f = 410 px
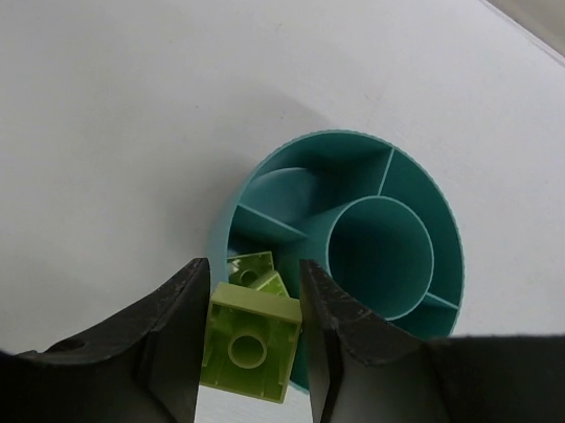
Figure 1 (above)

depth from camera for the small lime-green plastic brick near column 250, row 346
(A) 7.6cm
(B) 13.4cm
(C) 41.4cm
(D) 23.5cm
(B) 13.4cm
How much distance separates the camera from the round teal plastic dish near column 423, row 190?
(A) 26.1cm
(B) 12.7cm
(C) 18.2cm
(A) 26.1cm
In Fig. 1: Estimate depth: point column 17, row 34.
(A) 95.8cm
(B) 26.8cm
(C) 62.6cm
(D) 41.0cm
(B) 26.8cm
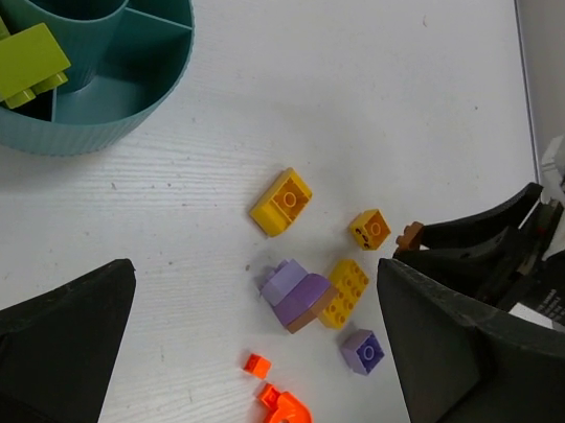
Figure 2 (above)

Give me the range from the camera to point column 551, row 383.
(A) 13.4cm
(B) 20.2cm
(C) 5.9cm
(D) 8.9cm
(C) 5.9cm
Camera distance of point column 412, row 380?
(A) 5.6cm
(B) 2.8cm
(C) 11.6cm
(C) 11.6cm
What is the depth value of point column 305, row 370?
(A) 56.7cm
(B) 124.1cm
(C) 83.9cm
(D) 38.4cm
(D) 38.4cm
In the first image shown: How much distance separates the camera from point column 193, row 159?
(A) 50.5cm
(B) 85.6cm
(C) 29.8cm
(C) 29.8cm
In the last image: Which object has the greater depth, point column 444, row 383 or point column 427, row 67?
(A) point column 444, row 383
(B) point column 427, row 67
(B) point column 427, row 67
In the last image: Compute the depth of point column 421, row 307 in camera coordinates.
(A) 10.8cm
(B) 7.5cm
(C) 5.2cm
(A) 10.8cm
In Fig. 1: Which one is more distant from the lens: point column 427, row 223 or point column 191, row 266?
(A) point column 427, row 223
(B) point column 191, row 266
(A) point column 427, row 223
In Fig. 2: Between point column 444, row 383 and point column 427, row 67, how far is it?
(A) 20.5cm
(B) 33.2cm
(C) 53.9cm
(C) 53.9cm
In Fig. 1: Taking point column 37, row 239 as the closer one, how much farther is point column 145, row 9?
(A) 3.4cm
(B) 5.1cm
(B) 5.1cm
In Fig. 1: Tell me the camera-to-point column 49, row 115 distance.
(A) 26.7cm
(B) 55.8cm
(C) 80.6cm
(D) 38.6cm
(A) 26.7cm
